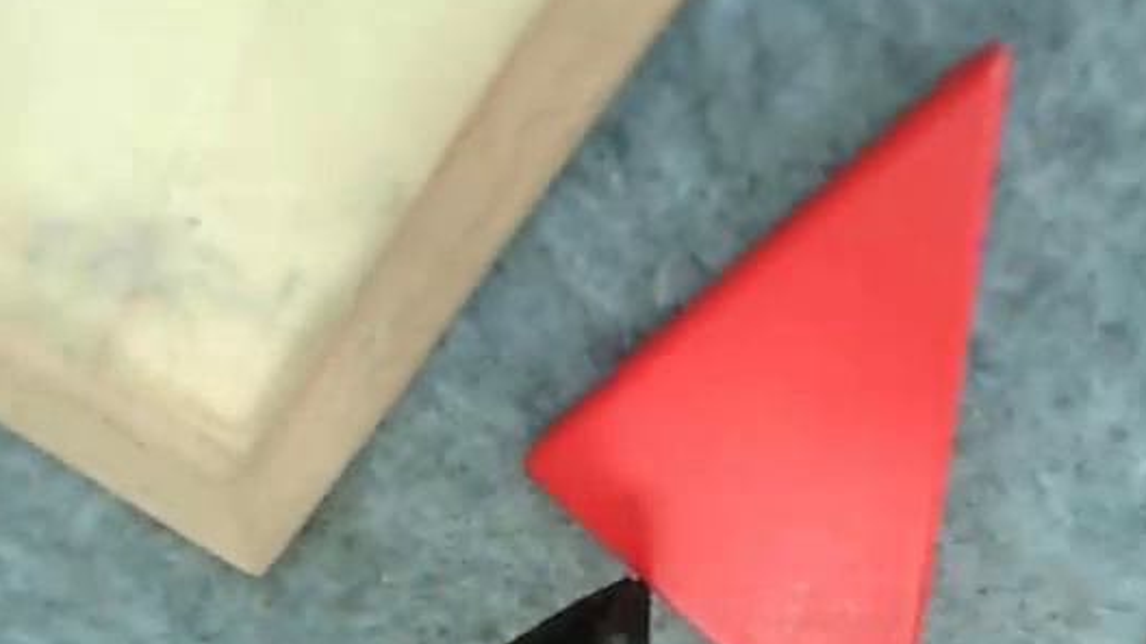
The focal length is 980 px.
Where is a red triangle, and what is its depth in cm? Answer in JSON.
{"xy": [758, 458], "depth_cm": 11.0}
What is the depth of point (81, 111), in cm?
10.4
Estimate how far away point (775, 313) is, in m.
0.10
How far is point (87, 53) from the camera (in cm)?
10.1
